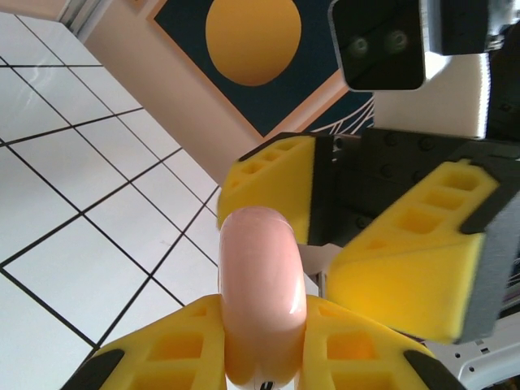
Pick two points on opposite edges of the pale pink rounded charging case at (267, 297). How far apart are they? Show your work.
True span ≈ 1.9 cm
Opposite edges: (222, 301), (304, 294)
Span in pixels = sqrt((304 - 222)^2 + (301 - 294)^2) = 82 px
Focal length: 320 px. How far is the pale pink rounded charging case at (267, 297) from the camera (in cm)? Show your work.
Depth = focal length * true span / span in pixels = 320 * 1.9 / 82 = 7.4 cm
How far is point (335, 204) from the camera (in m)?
0.181
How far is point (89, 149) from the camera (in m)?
0.412
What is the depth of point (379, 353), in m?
0.068
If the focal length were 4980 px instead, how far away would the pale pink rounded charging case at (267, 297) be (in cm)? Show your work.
Depth = focal length * true span / span in pixels = 4980 * 1.9 / 82 = 115.4 cm
